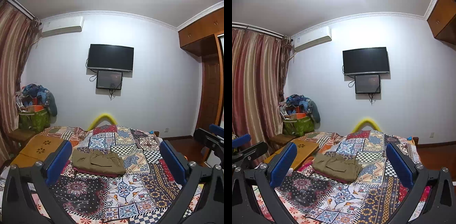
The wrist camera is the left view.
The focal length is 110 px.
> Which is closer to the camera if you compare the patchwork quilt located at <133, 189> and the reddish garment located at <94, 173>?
That's the patchwork quilt.
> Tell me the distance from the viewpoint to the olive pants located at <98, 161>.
Its depth is about 56.0 cm.
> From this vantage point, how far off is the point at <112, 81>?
Depth: 163.6 cm.
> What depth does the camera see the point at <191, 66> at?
Depth: 171.4 cm.
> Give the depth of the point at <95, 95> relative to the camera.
I'd estimate 173.2 cm.
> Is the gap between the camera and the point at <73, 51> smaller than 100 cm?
Nope
